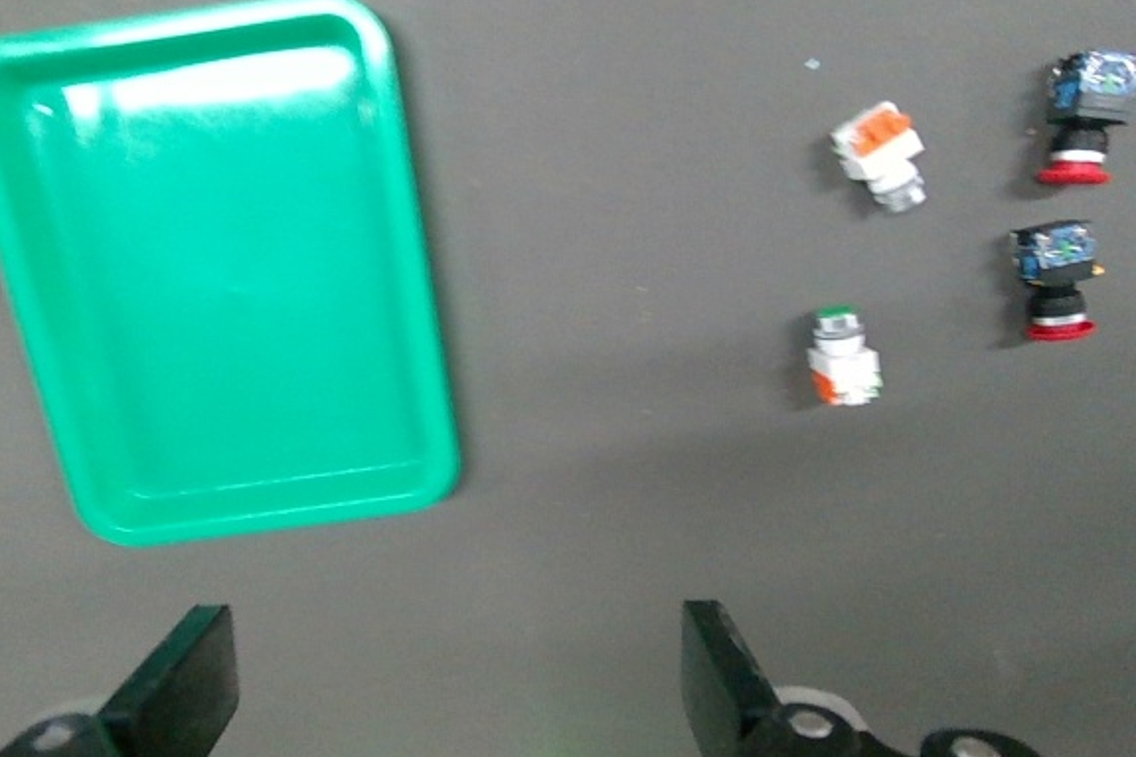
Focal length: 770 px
Measured from the camera, the green tray is 50.4 centimeters away.
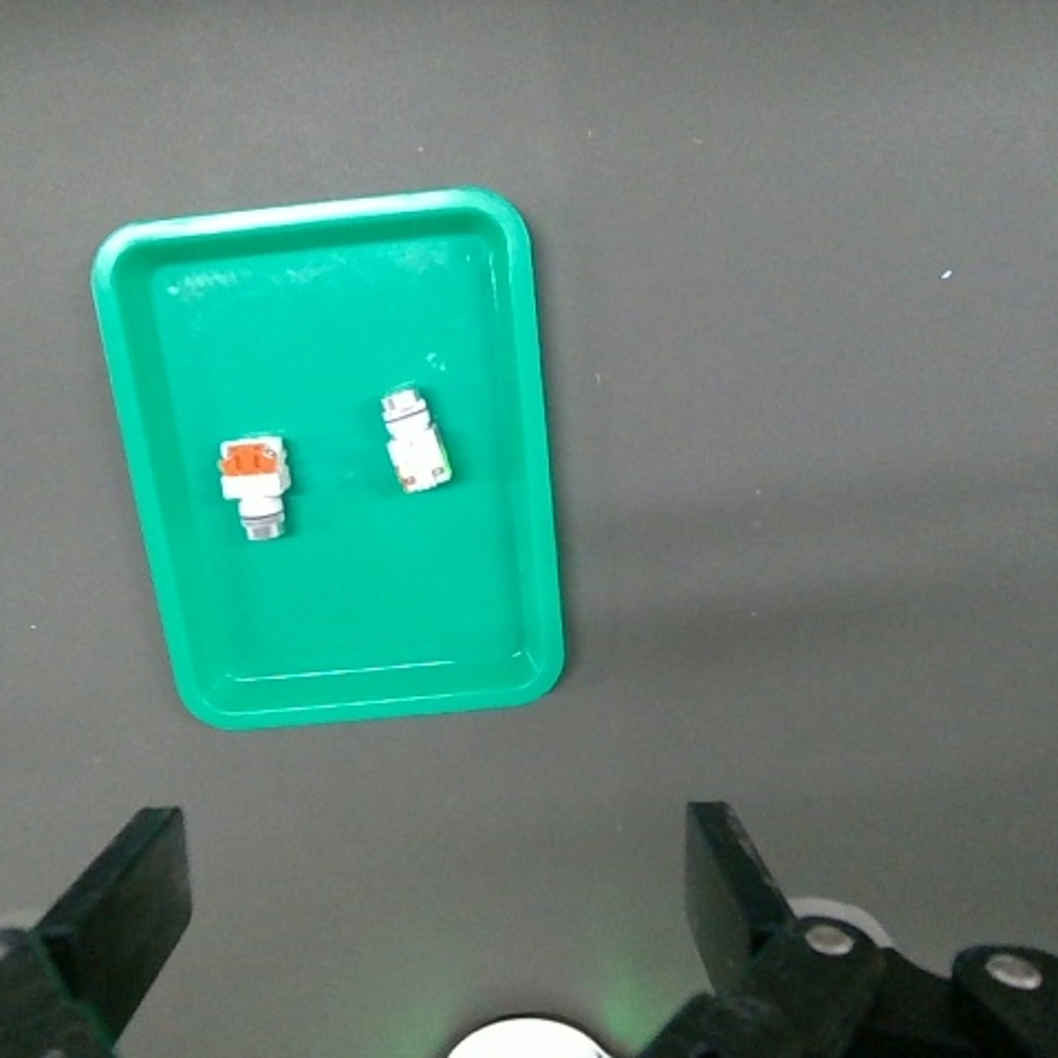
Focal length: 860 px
Measured from the camera, the green tray is 59.5 centimeters away.
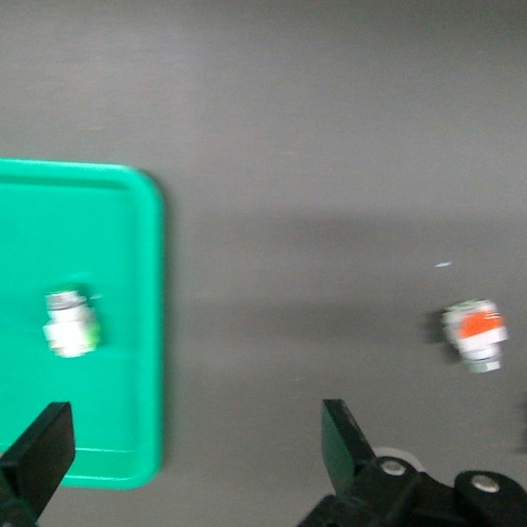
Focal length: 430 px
Measured from the camera, the white-bodied green button is 38.2 centimeters away.
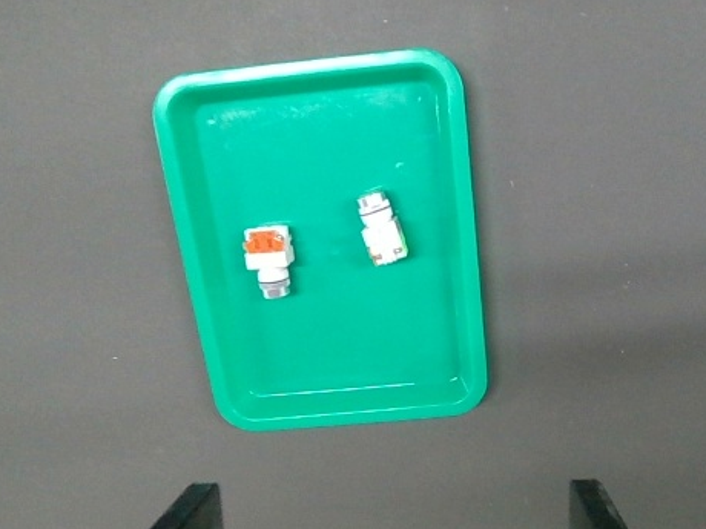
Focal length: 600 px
Measured from the camera, the green tray is 58.5 centimeters away.
